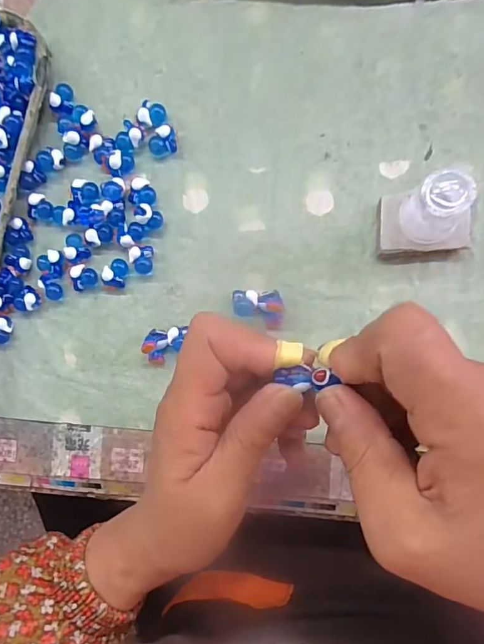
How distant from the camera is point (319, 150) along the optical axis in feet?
1.055

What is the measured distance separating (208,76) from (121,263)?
5.47 inches

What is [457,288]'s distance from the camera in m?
0.302

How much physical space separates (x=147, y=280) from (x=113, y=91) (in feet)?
0.438

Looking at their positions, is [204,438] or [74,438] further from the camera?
[74,438]

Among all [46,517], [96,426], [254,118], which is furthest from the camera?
[46,517]

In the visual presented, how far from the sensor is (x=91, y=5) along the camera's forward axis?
0.350 metres

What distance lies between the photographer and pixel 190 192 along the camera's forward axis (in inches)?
12.78

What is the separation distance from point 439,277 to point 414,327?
165 mm

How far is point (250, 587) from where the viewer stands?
29.4cm

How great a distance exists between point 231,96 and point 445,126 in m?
0.136

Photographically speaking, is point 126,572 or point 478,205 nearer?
point 126,572

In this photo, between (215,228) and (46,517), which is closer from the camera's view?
(215,228)

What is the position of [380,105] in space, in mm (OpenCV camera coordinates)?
(84, -131, 324)

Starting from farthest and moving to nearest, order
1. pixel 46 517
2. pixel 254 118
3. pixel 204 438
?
pixel 46 517, pixel 254 118, pixel 204 438

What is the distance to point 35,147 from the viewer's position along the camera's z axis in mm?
335

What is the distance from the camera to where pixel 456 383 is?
0.486 feet

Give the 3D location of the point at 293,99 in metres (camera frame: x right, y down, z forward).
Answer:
(0.030, -0.139, 0.329)

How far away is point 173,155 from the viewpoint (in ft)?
1.081

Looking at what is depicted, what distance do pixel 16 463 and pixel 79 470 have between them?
0.048m

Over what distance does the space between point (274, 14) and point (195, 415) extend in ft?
0.920

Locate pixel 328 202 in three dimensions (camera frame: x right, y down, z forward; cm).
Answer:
(5.3, -7.2, 31.6)

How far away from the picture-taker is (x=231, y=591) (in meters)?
0.293
